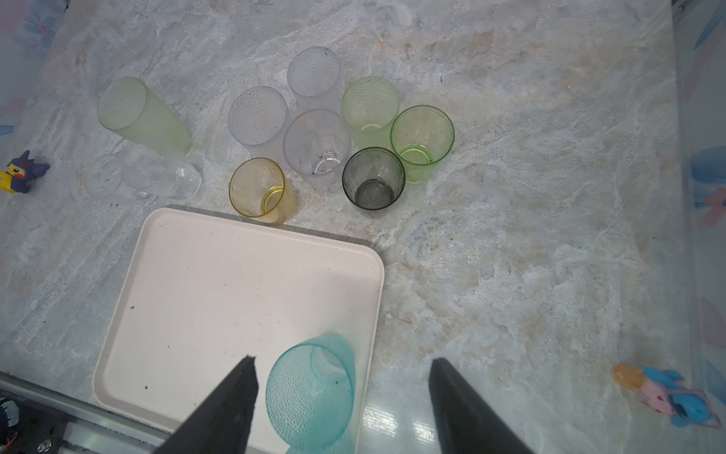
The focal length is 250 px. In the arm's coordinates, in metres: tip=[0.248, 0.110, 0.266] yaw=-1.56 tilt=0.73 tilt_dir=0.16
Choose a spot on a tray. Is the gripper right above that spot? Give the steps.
Tray: at (233, 289)
Where the gripper would land: (367, 318)
Offset right in the image: about -0.195 m
Offset up in the image: about 0.038 m
Image right, in the arm's axes = (cos(yaw), sin(yaw)) = (cos(-1.56), sin(-1.56)) = (0.011, -1.000)
Image up, in the arm's axes = (-sin(yaw), cos(yaw)) = (1.000, 0.011)
Move = offset right * image right + offset up * image up = -0.195 * (0.011, -1.000) + 0.038 * (1.000, 0.011) = (0.036, 0.195) m
New position = tip + move = (0.248, 0.110) + (0.036, 0.195) = (0.284, 0.305) m
Distance to move = sqrt(0.036^2 + 0.195^2) = 0.198 m
Lined up (within 0.02 m)? 0.198 >= 0.02, so no
